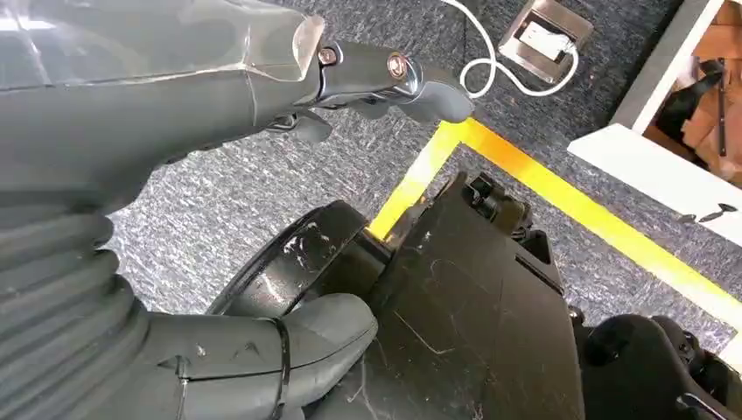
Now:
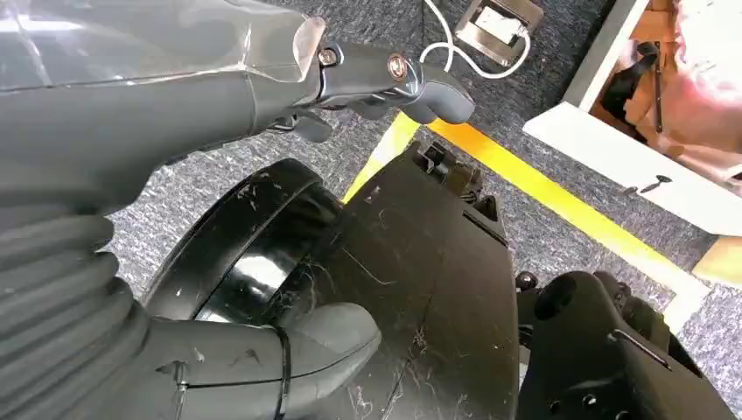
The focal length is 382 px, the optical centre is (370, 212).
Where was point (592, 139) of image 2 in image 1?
[645, 163]
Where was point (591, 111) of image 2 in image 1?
[645, 133]
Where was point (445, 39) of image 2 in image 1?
[488, 55]
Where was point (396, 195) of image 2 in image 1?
[447, 242]
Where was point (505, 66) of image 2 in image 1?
[550, 84]
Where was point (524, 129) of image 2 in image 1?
[569, 148]
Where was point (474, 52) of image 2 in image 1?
[518, 68]
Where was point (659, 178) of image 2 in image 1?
[722, 207]
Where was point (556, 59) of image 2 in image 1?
[605, 76]
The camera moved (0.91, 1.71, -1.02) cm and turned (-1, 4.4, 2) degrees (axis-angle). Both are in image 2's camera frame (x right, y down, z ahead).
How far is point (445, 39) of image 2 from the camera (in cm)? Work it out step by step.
Match in image 1: (488, 55)
Lens distortion: small
With the camera's turn undone = (488, 55) rotated by (1, -4.4, -2) degrees = (452, 47)
Parallax in y = 47 − 39 = 8 px, too small to triangulate
Depth by eye ≈ 64.8 cm
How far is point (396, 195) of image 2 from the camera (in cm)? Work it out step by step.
Match in image 1: (447, 242)
Lens distortion: small
With the camera's turn undone = (447, 242) rotated by (1, -4.4, -2) degrees = (418, 233)
Parallax in y = 233 − 195 = 38 px
Pixels from centre = 233 − 212 = 21 px
Depth = (focal length × move down − pixels from centre × move ahead) ÷ parallax = (382 × 1.71 − 21 × (-1.02)) ÷ 38 = (653.22 − (-21.42)) ÷ 38 = 674.64 ÷ 38 = 17.8 cm
